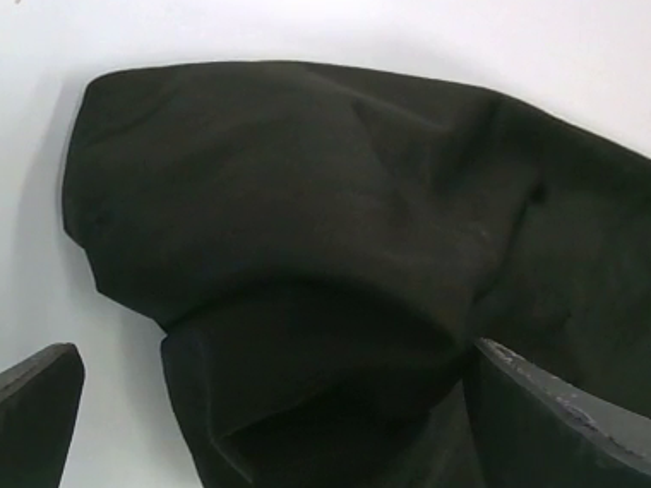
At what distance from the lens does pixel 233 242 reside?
7.36 inches

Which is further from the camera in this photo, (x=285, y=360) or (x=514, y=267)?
(x=514, y=267)

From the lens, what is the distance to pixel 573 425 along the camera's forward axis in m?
0.097

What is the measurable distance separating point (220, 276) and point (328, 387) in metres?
0.042

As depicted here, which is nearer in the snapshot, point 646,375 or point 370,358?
point 370,358

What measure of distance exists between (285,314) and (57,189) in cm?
10.7

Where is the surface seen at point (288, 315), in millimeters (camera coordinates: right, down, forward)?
(-10, 19, 180)

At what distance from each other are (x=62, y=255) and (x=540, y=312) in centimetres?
20.4

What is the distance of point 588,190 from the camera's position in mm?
337

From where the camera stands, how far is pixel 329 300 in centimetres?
17.9

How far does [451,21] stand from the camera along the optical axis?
34.6cm

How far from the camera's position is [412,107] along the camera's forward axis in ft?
0.973

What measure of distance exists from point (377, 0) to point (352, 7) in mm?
16

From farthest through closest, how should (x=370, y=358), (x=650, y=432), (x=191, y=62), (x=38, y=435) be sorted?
(x=191, y=62), (x=370, y=358), (x=38, y=435), (x=650, y=432)

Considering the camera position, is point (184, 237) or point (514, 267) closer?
point (184, 237)

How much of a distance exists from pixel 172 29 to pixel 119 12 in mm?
22

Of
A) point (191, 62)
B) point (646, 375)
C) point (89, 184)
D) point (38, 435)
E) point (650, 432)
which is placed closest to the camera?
point (650, 432)

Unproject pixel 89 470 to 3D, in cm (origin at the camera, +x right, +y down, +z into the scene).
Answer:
(-7.8, 7.4, 21.1)

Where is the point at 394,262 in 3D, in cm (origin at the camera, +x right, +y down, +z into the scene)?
(1.8, 0.5, 18.3)

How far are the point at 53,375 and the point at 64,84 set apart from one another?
0.151m

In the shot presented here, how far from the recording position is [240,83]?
239mm

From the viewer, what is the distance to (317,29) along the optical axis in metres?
0.306

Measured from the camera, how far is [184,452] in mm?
227
